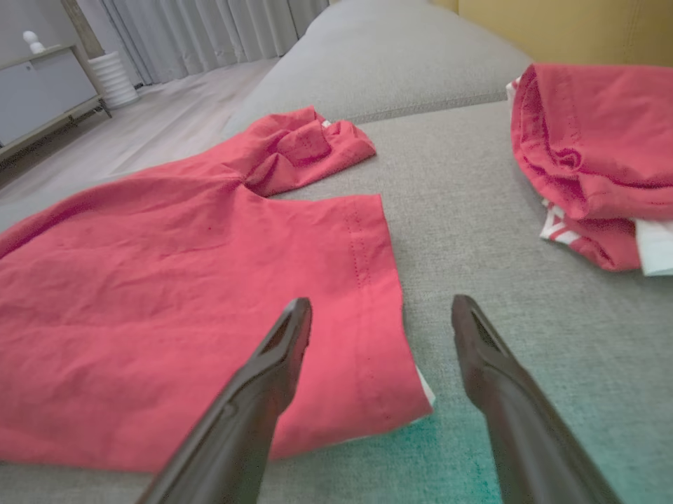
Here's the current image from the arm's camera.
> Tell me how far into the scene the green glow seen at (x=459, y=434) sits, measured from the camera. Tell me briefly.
Roughly 4.3 in from the viewpoint.
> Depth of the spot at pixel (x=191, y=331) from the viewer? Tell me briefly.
6.0 in or so.
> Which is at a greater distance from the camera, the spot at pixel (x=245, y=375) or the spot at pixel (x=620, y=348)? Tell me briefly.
The spot at pixel (x=620, y=348) is further away.
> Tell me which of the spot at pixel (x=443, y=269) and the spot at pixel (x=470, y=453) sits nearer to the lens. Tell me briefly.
The spot at pixel (x=470, y=453) sits closer.
